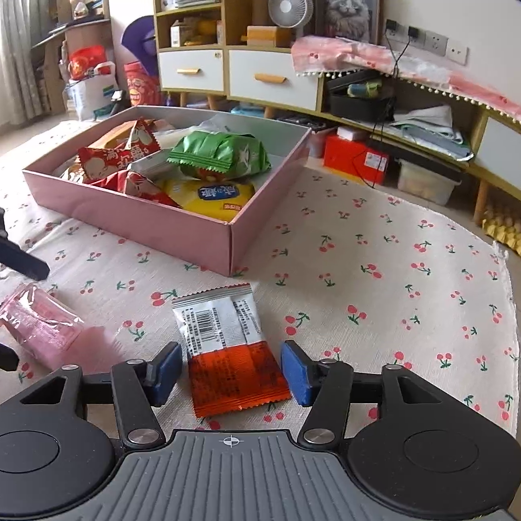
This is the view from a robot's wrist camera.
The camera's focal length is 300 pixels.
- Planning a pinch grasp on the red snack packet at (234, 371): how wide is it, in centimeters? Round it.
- Something like 4 centimeters.
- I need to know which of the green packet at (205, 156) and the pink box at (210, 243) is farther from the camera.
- The green packet, by depth.
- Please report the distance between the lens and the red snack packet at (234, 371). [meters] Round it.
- Somewhere near 0.13 meters.
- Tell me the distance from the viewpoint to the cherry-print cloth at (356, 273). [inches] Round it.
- 8 inches or so.
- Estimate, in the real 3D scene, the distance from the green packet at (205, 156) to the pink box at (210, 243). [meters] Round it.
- approx 0.08 meters
